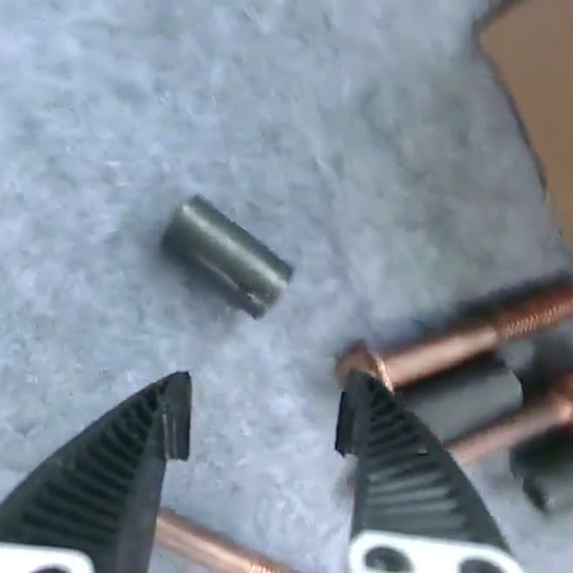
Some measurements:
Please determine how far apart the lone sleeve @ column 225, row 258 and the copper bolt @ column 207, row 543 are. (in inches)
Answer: 3.4 in
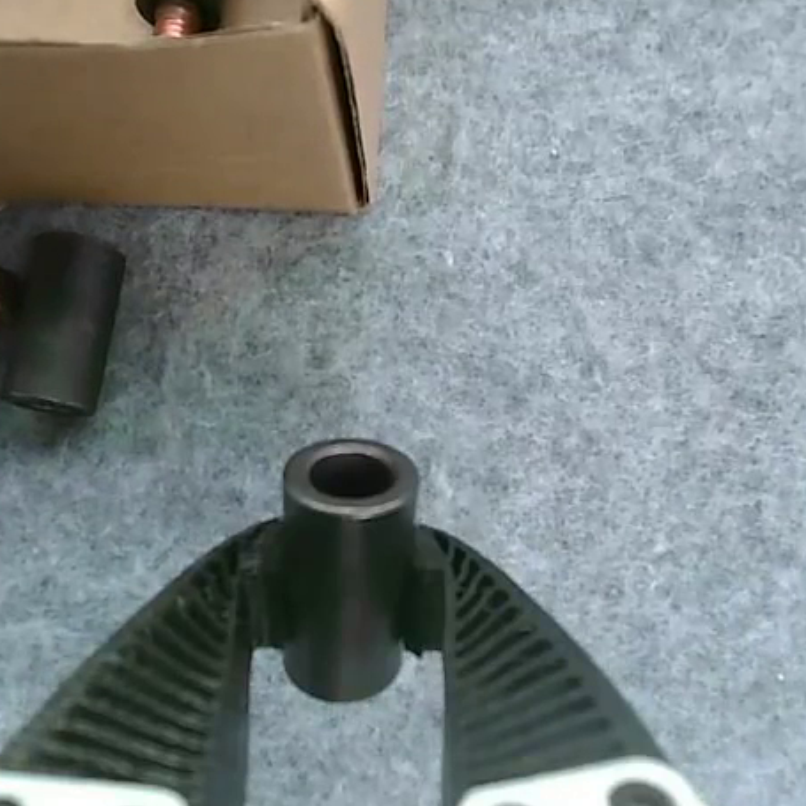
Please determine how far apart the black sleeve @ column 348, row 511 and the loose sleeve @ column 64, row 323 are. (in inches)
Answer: 3.6 in
